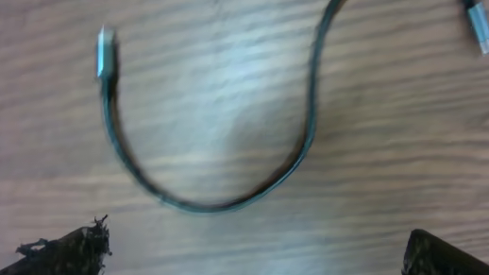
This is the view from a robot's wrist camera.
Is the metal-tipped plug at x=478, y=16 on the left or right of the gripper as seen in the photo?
Right.
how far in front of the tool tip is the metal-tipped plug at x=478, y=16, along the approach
About 4.8 inches.
